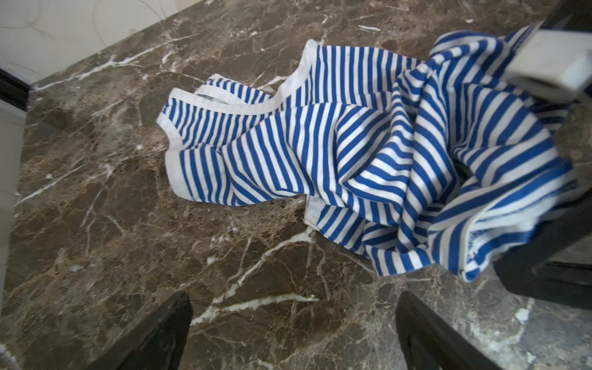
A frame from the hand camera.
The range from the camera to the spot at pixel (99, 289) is 20.0cm.
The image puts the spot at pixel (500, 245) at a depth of 10.5cm.
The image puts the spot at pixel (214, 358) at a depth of 16.5cm.
